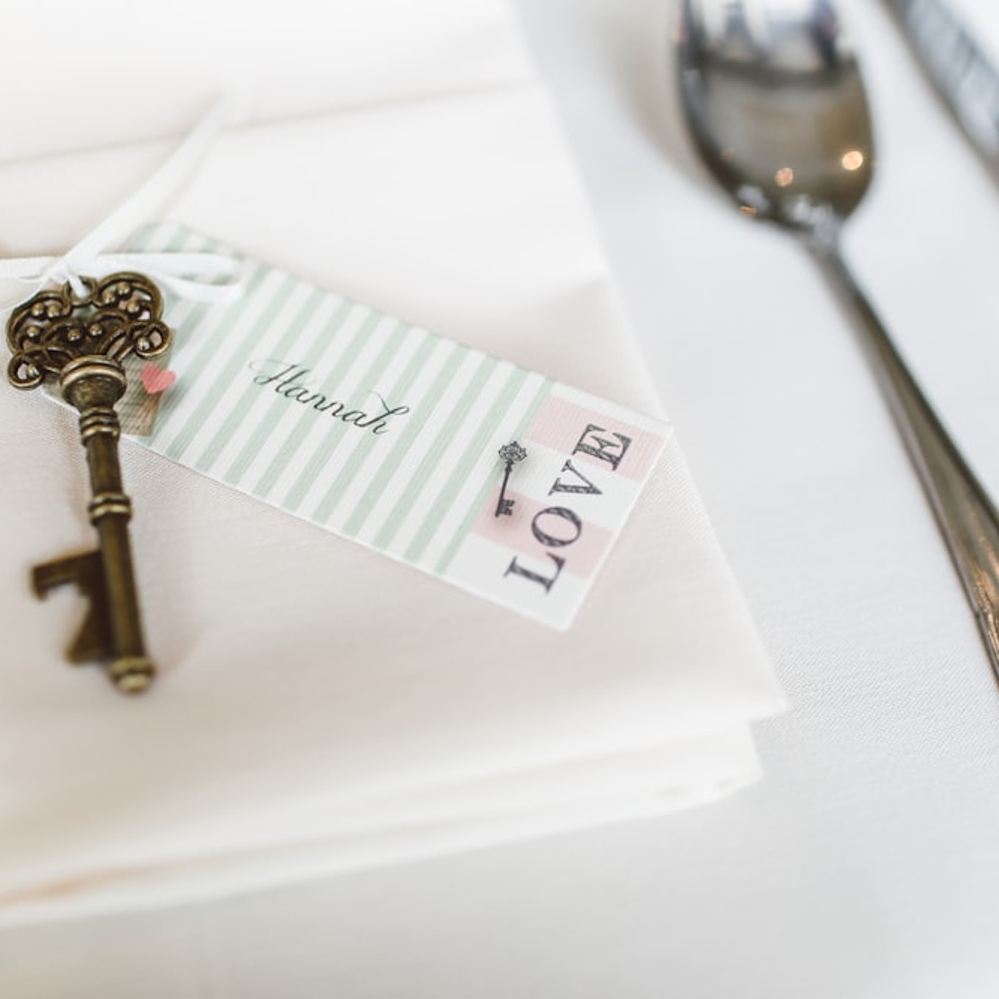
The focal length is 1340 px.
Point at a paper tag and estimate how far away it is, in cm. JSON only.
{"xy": [400, 436], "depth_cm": 20.6}
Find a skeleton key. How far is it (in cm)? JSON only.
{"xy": [95, 387], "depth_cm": 20.2}
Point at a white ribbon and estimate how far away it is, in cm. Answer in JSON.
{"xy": [54, 268], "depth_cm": 21.5}
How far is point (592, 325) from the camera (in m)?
0.223
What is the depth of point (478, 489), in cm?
20.0
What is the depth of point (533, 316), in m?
0.224
